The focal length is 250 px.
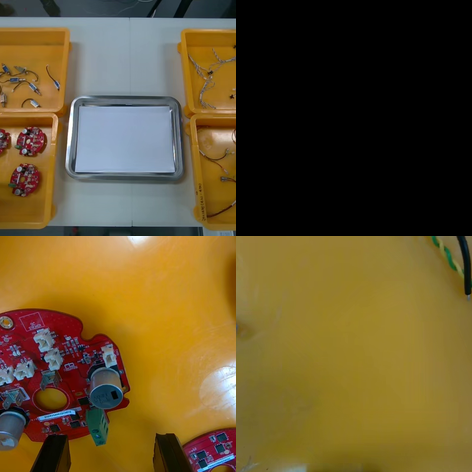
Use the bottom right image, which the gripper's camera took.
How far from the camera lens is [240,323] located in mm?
83

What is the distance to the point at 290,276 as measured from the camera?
0.080m

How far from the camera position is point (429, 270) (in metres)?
0.081

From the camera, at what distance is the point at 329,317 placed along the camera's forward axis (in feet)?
0.274

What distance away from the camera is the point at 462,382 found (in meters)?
0.090

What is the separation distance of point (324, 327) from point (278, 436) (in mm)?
45

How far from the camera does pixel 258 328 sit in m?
0.084

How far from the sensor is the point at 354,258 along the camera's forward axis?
80 mm

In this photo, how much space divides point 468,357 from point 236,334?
0.080 metres

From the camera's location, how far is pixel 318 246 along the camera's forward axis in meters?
0.078

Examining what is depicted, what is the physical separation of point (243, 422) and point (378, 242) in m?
0.078

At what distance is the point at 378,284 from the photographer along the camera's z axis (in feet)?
0.267

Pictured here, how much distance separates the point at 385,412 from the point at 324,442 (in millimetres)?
26

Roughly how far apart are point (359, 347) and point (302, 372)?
0.022 meters

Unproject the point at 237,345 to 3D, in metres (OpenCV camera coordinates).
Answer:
(-0.040, -0.003, 0.085)

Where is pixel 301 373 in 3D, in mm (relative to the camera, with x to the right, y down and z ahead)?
(-18, 7, 88)

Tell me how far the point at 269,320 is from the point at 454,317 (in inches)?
2.43

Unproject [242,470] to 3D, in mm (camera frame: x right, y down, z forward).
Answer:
(-44, 46, 96)
